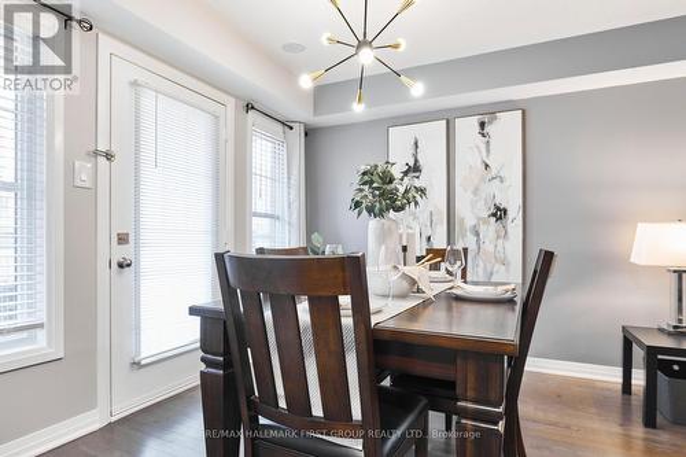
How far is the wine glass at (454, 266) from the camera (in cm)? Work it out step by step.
Opposite edges: (461, 247), (455, 282)
Physical size: about 17.0 cm
Size in pixels = sqrt((461 - 455)^2 + (282 - 247)^2) = 36 px
Focal length: about 390 px
Depth = focal length * physical size / size in pixels = 390 * 17.0 / 36 = 184.2 cm
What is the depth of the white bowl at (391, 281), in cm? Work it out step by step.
Opposite edges: (368, 283), (415, 283)
Physical size: about 20.2 cm
Size in pixels = 415 - 368 = 47 px
Depth = focal length * physical size / size in pixels = 390 * 20.2 / 47 = 167.6 cm
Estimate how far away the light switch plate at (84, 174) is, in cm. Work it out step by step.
Opposite edges: (83, 160), (83, 188)
Physical size: about 15.3 cm
Size in pixels = 188 - 160 = 28 px
Depth = focal length * physical size / size in pixels = 390 * 15.3 / 28 = 213.1 cm
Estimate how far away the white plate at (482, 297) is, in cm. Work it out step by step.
Opposite edges: (450, 295), (516, 296)
Physical size: about 26.9 cm
Size in pixels = sqrt((516 - 450)^2 + (296 - 295)^2) = 66 px
Depth = focal length * physical size / size in pixels = 390 * 26.9 / 66 = 159.0 cm
